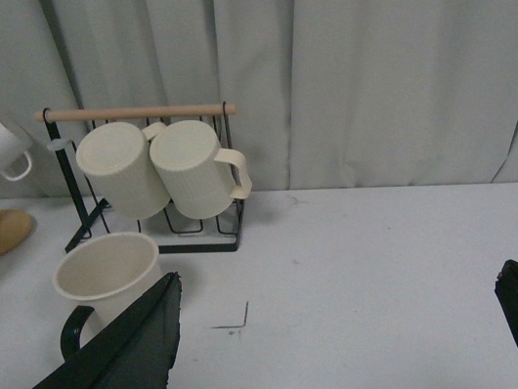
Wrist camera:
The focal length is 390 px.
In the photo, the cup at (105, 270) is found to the left of the gripper.
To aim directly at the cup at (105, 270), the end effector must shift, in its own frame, down.
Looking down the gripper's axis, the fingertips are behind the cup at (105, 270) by 23.6 cm.
